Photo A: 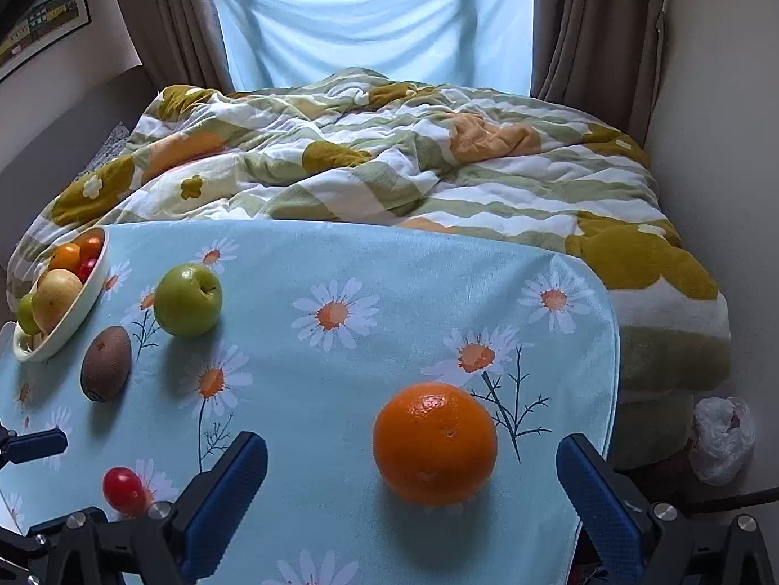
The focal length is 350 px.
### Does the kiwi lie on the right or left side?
Left.

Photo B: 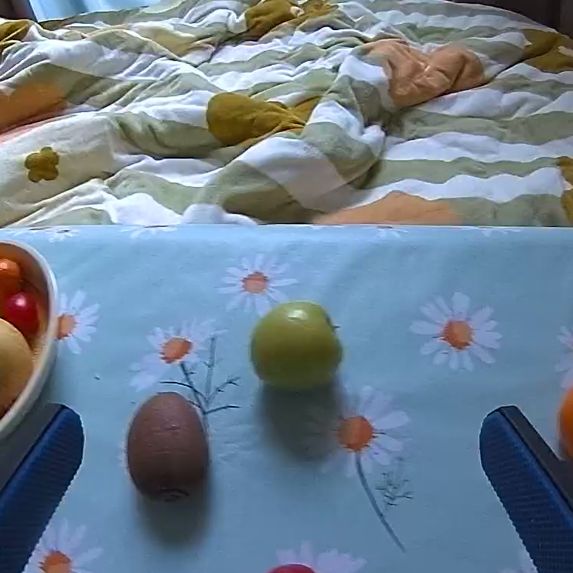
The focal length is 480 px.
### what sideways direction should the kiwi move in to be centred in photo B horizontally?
Right.

